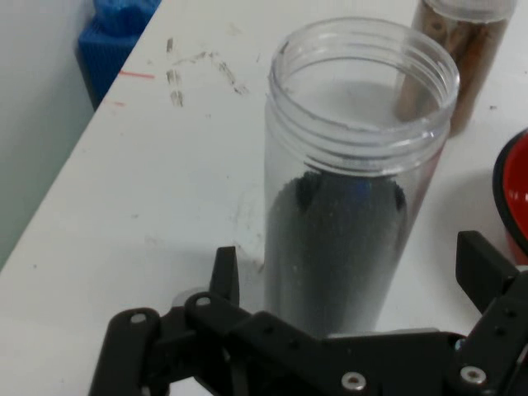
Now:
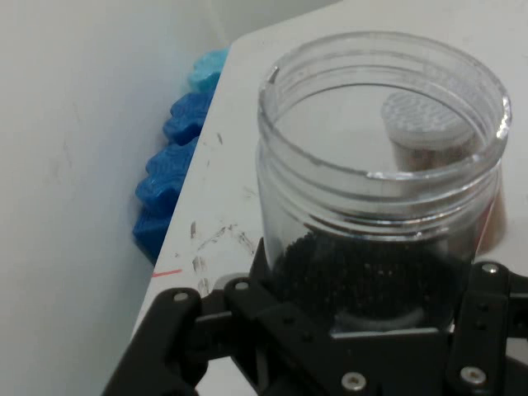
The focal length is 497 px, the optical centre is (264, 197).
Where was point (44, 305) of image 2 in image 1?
out of view
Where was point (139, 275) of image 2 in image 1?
[72, 87]
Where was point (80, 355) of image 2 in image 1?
[2, 139]
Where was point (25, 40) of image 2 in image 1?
out of view
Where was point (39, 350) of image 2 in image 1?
out of view
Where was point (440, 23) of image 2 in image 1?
out of view
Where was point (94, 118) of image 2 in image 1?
out of view
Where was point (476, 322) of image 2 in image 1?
on the gripper
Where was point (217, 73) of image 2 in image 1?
out of view
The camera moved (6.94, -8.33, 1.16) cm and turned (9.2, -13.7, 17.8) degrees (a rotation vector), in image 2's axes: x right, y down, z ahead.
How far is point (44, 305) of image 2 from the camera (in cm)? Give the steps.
Match in image 1: out of view, so can't triangulate
Estimated depth ≈ 52.8 cm
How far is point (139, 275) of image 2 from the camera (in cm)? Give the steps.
Match in image 1: (72, 87)
Lens distortion: small
Corrected for the turn = (72, 87) rotated by (-9.2, 13.7, -17.8) degrees = (189, 213)
Shift in y = 213 - 275 = -62 px
Pixels from centre = 213 - 197 = 16 px
Depth = (focal length × move down - pixels from centre × move ahead) / shift = (497 × (-8.33) - 16 × 1.16) / (-62) = (-4140.01 - 18.56) / (-62) = -4158.57 / (-62) = 67.1 cm
